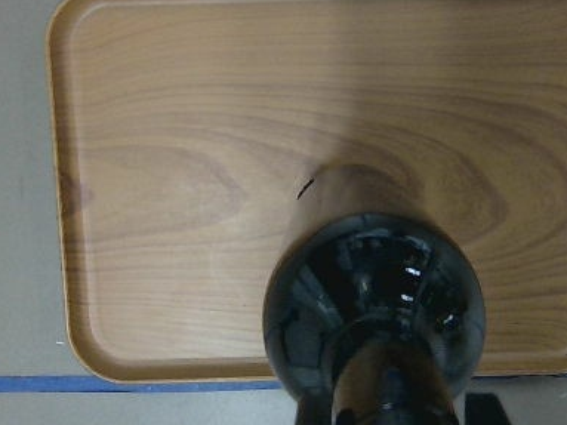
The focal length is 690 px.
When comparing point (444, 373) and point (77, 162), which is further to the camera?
point (77, 162)

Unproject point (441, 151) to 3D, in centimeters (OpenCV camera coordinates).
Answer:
(8.8, -3.4, 37.7)

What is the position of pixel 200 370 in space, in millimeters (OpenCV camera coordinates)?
(-47, 92, 407)

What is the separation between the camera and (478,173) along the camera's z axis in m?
0.376

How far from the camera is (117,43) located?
1.265ft

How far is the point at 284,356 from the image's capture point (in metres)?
0.210

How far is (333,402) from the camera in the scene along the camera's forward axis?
0.160 meters

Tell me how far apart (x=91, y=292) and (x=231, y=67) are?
151mm

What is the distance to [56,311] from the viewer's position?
1.346 feet

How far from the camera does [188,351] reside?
1.332 feet

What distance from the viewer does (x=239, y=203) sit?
39.1cm

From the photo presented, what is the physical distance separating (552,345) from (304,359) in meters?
0.236

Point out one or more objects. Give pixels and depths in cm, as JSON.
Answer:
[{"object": "tray", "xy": [311, 114], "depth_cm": 38.1}, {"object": "bottle", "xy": [370, 307], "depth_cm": 19.5}]

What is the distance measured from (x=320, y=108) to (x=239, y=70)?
0.163 ft

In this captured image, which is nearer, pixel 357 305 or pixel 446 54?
pixel 357 305

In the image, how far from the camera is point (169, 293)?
1.319ft

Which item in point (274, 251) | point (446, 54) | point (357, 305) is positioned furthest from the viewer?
point (274, 251)

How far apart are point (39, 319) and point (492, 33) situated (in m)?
0.304
